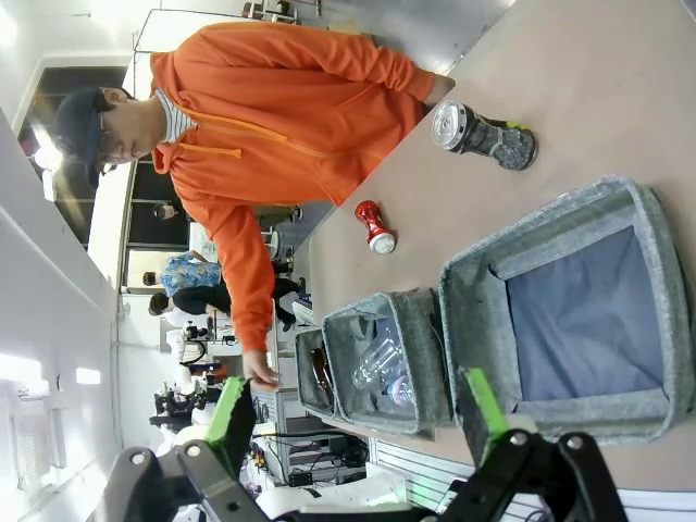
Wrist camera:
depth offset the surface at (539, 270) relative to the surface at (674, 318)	0.208 m
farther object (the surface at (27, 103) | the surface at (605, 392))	the surface at (27, 103)
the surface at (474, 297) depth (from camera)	0.505 m
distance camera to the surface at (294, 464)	2.415 m
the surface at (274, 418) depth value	2.341 m
